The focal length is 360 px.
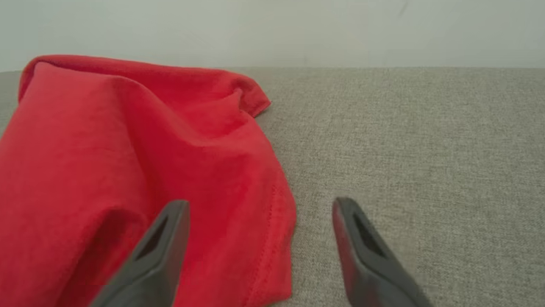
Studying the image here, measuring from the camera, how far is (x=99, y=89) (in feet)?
0.532

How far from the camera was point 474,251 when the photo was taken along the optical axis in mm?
151

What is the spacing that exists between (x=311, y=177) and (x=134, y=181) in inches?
3.69

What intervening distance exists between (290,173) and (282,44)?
29.7 centimetres

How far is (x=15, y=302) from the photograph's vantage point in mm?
108

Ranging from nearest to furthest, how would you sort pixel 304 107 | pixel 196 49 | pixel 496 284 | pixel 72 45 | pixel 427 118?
pixel 496 284
pixel 427 118
pixel 304 107
pixel 196 49
pixel 72 45

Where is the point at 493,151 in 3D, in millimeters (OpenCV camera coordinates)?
(120, -1, 194)

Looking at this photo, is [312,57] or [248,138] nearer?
[248,138]

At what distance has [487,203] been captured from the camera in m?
0.168

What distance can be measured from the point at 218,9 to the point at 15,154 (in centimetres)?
37.1

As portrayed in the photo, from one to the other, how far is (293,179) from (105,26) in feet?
1.503

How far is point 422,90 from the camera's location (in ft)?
0.847

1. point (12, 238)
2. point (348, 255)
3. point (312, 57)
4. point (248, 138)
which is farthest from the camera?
point (312, 57)

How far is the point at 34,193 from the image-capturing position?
0.125 m

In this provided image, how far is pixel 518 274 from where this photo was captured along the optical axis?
140 millimetres

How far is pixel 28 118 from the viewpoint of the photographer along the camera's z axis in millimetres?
148

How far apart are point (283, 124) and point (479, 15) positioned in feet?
0.898

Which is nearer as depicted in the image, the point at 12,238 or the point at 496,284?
the point at 12,238

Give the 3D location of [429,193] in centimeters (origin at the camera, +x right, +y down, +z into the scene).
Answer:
(7.8, 2.0, 17.7)

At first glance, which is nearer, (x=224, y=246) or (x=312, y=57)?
(x=224, y=246)

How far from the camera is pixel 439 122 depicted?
0.727 feet

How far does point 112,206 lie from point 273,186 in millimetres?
74

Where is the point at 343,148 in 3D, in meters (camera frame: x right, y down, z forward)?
(0.042, -0.003, 0.213)
